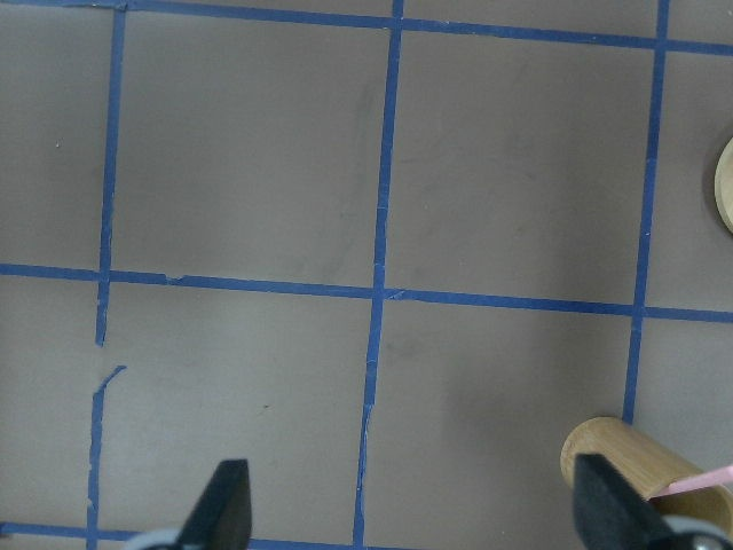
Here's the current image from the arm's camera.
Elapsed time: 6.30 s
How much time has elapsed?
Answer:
6.30 s
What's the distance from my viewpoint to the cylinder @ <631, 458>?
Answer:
Somewhere near 400 mm.
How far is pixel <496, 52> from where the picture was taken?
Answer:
It's about 467 mm away.
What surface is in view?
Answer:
It is a flat grey surface marked with a grid of blue lines that look like tape.
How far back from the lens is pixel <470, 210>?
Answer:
Depth: 474 mm.
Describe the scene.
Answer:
A flat grey surface is divided into large cells by blue lines, one of which is broken at the lower left. A tan cup-like object lies on its side at the lower right with something pink at its open end, and a pale round object is cut off by the right edge. Two dark gripper fingers show along the bottom.
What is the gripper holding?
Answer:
The gripper isn't holding anything; its dark fingers are apart with nothing between them.
